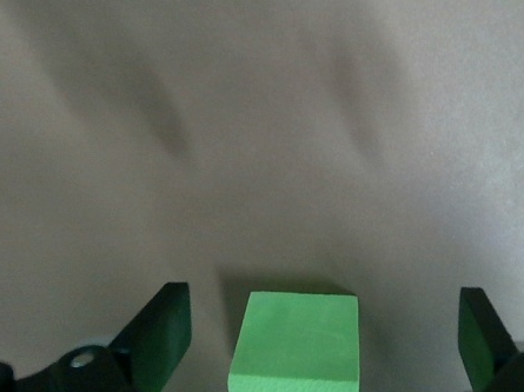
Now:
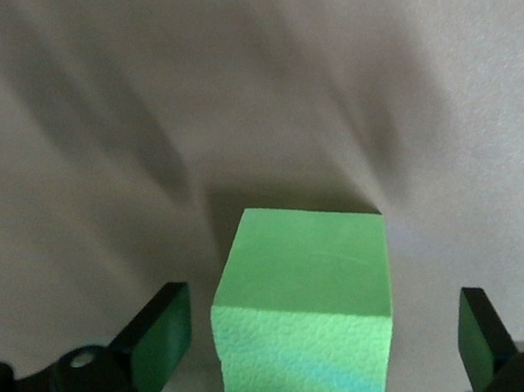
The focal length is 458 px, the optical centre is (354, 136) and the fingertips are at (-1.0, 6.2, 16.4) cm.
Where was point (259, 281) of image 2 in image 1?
[263, 354]
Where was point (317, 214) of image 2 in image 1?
[306, 296]
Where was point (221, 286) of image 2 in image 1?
[235, 358]
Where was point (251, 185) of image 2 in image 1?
[255, 273]
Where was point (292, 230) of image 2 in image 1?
[287, 310]
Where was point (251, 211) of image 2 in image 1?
[256, 294]
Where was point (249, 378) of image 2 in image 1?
out of view
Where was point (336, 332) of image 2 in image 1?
out of view
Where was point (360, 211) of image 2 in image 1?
[340, 293]
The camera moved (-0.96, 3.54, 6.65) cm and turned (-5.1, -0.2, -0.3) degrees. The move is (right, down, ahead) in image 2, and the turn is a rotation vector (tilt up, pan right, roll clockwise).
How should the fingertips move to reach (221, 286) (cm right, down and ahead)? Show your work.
Same point in image 1: (235, 358)
Lens distortion: small, but there's too little parallax to triangulate reliably
Estimated depth ≈ 14.5 cm
Right of the camera = (x − centre x) × depth ÷ focal length = (221 − 354) × 14.5 ÷ 458 = -4.2 cm
Down from the camera = (y − centre y) × depth ÷ focal length = (286 − 136) × 14.5 ÷ 458 = 4.7 cm
Offset = (right, down, depth) − fingertips = (-4.2, 4.7, 14.5) − (-1.0, 6.2, 16.4) = (-3.2, -1.5, -1.9) cm
Would the fingertips close on that exact spot? maybe
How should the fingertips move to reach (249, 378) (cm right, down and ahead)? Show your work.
Same point in image 1: out of view, so can't triangulate
Estimated depth ≈ 14.9 cm
Right of the camera = (x − centre x) × depth ÷ focal length = (249 − 354) × 14.9 ÷ 458 = -3.4 cm
Down from the camera = (y − centre y) × depth ÷ focal length = (378 − 136) × 14.9 ÷ 458 = 7.9 cm
Offset = (right, down, depth) − fingertips = (-3.4, 7.9, 14.9) − (-1.0, 6.2, 16.4) = (-2.4, 1.7, -1.5) cm
Would the fingertips close on that exact spot? maybe
